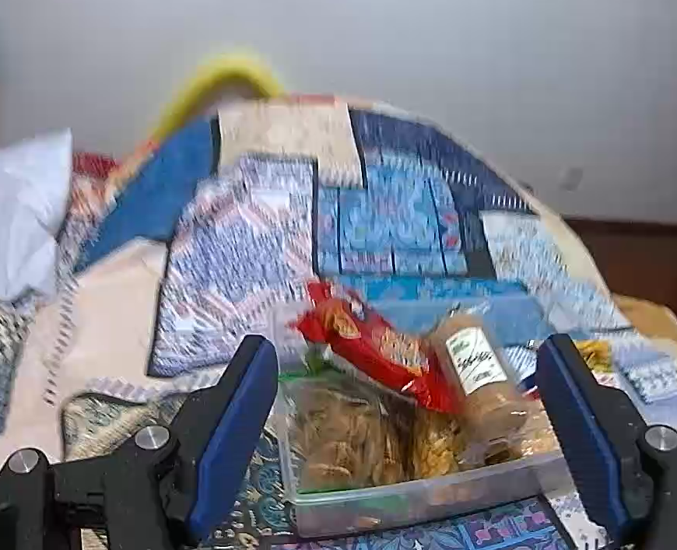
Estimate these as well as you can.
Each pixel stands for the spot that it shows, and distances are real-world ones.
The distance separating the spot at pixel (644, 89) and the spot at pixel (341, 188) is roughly 154.6 cm.
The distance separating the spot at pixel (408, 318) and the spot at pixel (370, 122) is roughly 42.6 cm.
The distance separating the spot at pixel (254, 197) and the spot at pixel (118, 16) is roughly 107.1 cm.
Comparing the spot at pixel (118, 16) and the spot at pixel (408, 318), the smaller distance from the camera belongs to the spot at pixel (408, 318).
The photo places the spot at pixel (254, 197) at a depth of 57.4 cm.
